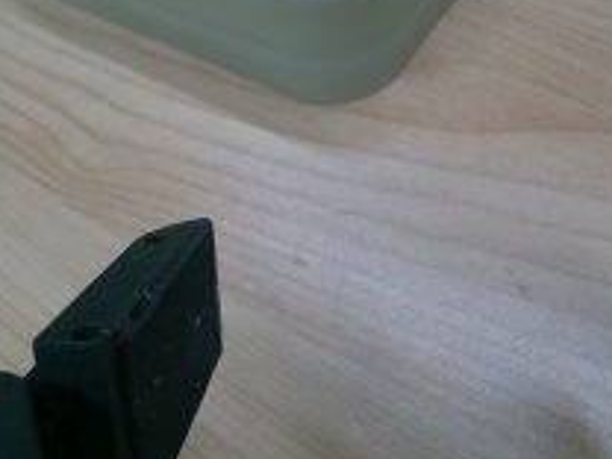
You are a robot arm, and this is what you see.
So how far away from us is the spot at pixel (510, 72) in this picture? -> 16.1 centimetres
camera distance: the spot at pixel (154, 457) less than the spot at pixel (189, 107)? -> yes
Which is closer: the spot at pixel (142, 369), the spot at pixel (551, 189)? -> the spot at pixel (142, 369)
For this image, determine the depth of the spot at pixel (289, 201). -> 14.9 centimetres
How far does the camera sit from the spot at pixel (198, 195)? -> 15.3 centimetres
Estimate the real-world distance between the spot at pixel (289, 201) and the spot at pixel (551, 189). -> 6.0 centimetres
